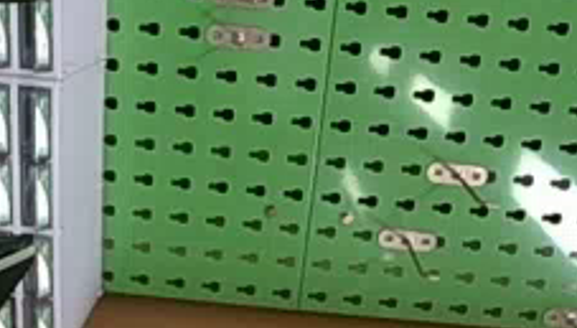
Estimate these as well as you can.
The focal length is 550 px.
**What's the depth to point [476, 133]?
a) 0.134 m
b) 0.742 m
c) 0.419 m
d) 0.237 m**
b) 0.742 m

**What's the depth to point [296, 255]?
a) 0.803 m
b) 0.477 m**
a) 0.803 m

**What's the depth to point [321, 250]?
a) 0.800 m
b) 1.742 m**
a) 0.800 m

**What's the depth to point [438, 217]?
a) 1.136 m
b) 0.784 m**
b) 0.784 m

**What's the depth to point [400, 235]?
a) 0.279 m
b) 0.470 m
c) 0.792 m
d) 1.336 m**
c) 0.792 m

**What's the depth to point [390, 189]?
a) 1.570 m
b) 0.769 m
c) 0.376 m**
b) 0.769 m

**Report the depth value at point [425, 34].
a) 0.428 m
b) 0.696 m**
b) 0.696 m

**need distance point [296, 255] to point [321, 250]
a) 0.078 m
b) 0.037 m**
b) 0.037 m

